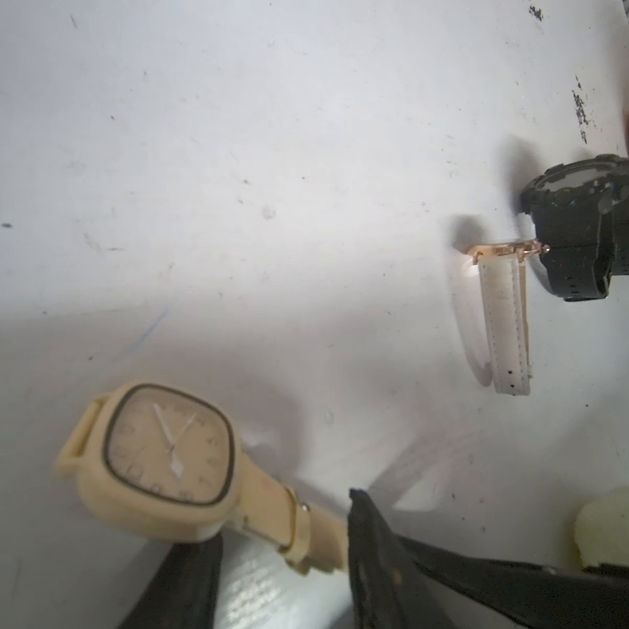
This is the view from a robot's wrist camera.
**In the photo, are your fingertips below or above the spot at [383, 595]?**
above

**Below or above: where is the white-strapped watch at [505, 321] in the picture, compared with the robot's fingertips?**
above

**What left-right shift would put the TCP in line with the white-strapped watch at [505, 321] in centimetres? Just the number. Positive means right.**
9.8

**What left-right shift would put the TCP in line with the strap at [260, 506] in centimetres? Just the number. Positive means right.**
-0.6

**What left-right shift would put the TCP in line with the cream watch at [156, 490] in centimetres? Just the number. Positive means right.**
-2.5

